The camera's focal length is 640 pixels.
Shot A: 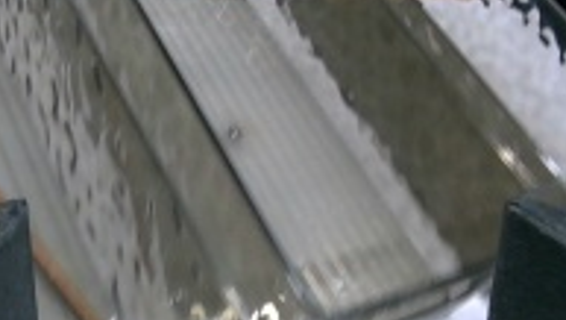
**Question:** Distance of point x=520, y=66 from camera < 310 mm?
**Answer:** Nope.

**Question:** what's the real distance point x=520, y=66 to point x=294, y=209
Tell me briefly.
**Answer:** Somewhere around 248 mm.

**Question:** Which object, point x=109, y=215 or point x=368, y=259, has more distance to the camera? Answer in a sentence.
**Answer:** It's point x=368, y=259.

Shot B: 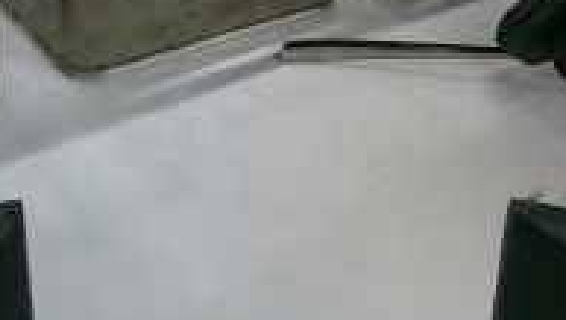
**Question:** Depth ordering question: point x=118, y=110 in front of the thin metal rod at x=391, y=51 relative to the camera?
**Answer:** Yep.

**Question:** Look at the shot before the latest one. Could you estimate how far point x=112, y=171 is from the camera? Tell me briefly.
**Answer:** About 227 mm from the camera.

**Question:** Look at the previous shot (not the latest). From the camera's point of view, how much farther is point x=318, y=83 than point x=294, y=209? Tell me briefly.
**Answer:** About 78 mm further away.

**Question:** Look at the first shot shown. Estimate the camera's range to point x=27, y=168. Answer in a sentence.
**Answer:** I'd say 266 mm.

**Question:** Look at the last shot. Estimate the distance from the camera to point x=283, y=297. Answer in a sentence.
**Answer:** The depth is 180 mm.

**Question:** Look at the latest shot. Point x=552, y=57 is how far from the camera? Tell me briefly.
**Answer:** Estimated at 294 mm.

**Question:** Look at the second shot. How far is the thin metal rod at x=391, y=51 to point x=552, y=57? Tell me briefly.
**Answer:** Estimated: 69 mm.

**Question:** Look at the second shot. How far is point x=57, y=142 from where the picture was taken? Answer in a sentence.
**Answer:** I'd say 197 mm.

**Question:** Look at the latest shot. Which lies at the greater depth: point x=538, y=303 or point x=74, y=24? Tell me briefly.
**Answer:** Probably point x=74, y=24.

